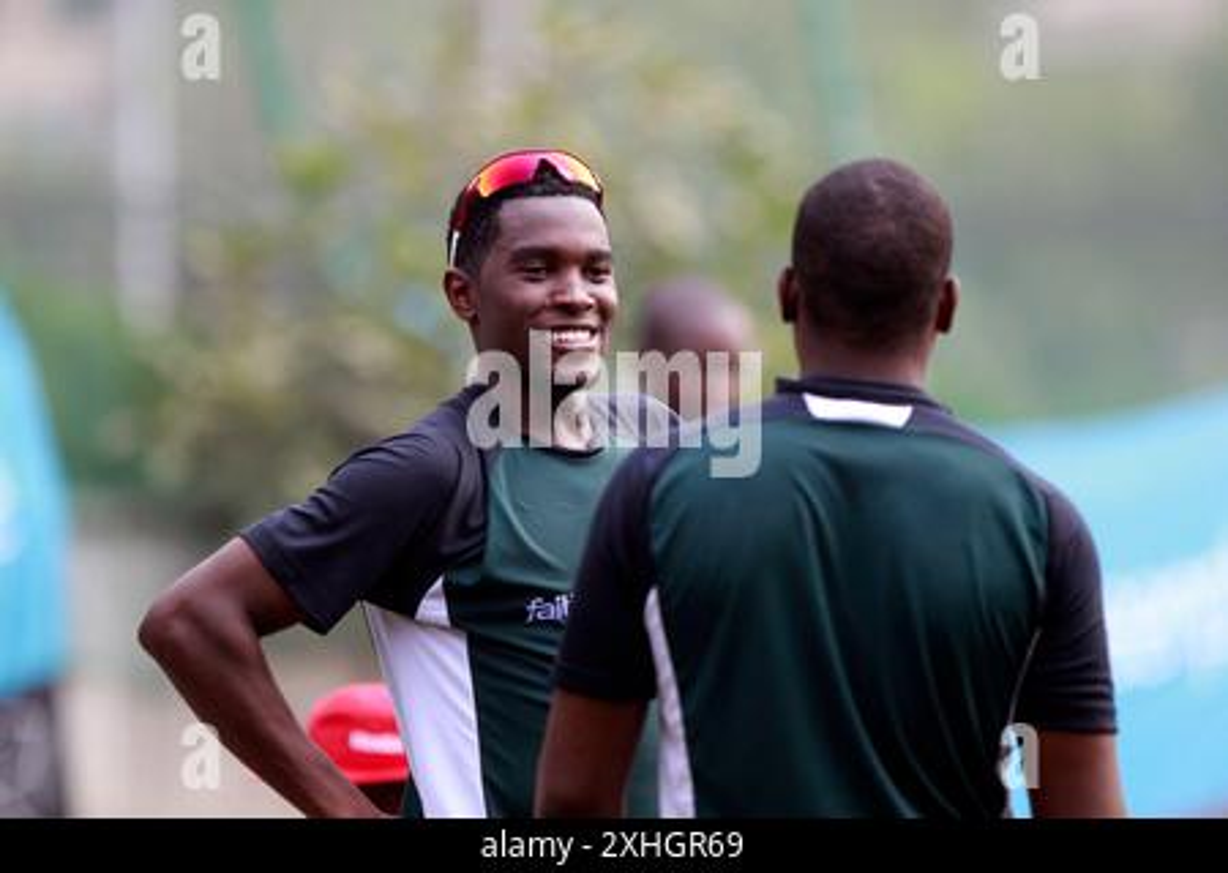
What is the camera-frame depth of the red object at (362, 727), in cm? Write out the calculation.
Opposite edges: (357, 682), (357, 785)
Real size across the line of sight ≈ 20.4 cm
Apparent size = 785 - 682 = 103 px
Focal length ≈ 5400 px
Depth = focal length · real size / apparent size = 5400 · 20.4 / 103 = 1069.5 cm
